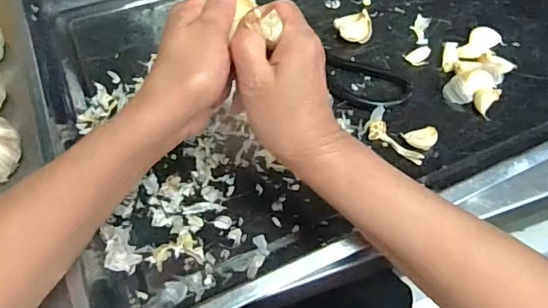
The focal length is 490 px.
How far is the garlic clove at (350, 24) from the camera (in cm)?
49.0
